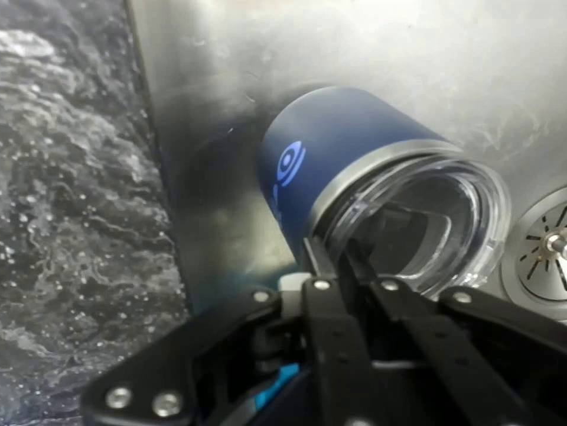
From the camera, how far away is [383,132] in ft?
0.582

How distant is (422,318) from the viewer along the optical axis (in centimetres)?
10.6

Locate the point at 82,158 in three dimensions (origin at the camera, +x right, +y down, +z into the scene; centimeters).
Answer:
(-6.4, -1.7, 13.3)

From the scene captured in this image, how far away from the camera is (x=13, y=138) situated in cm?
12.9

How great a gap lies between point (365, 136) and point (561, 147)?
194 mm

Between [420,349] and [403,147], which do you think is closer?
[420,349]

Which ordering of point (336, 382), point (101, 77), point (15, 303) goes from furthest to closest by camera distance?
point (15, 303)
point (101, 77)
point (336, 382)

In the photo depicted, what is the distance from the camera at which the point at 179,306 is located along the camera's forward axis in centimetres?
15.3

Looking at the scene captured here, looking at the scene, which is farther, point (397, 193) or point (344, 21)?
point (344, 21)

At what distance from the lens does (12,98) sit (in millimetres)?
126

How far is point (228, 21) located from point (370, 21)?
84 mm

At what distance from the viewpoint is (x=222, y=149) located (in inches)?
10.85

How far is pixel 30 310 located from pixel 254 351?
8.6 centimetres

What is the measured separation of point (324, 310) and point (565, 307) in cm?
31.5

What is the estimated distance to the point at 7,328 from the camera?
149mm

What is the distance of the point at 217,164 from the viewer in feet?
0.913

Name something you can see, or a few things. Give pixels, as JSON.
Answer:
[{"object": "navy-blue thermo cup", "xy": [339, 136]}]

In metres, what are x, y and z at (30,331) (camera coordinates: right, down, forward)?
(-0.091, 0.042, 0.150)
